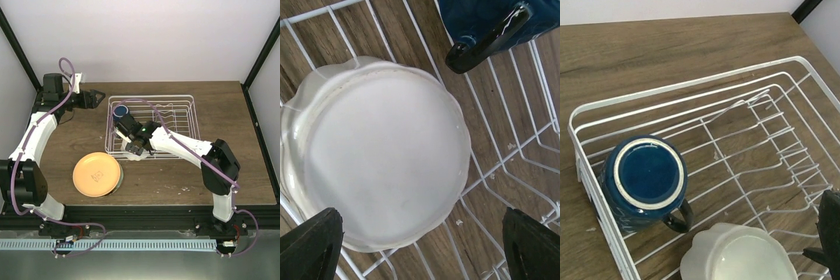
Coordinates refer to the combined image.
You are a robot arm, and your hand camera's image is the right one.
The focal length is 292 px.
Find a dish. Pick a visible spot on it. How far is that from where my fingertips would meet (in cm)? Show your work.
Where the fingertips would meet: at (688, 211), depth ≈ 9.5 cm
Dish: at (738, 256), depth ≈ 31.3 cm
Forward = object depth − fingertip depth = 31.3 − 9.5 = 21.8 cm
Right of the fingertips ≈ 5.6 cm
Down from the fingertips ≈ 12.9 cm
Distance = √(forward² + right² + down²) = √(21.8² + 5.6² + 12.9²) = 25.9 cm
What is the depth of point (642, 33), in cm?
52.8
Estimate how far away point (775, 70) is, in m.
0.645
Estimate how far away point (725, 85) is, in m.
0.548
